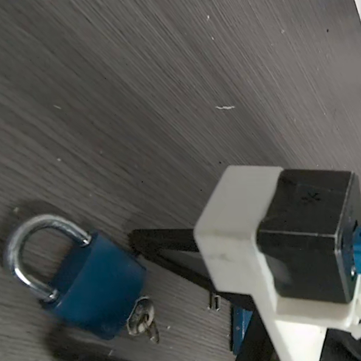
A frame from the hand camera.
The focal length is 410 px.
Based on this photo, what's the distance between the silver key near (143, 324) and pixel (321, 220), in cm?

16.3 cm

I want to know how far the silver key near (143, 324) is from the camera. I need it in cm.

24.6 cm

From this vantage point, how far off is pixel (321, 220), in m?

0.107 m

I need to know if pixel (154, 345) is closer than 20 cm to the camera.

no

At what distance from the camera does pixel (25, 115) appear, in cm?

21.1 cm

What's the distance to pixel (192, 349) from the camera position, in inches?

10.8 in

